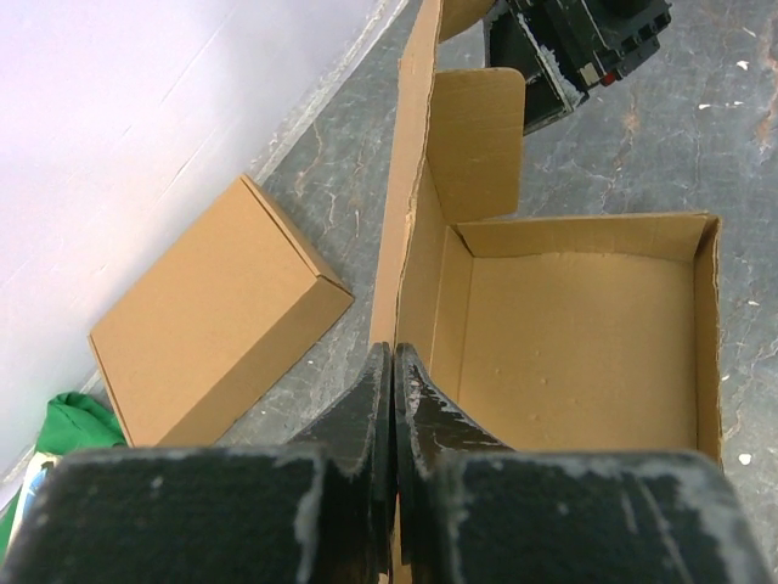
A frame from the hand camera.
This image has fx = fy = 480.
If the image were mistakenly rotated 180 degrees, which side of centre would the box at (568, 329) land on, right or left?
left
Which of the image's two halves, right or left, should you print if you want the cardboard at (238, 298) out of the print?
right
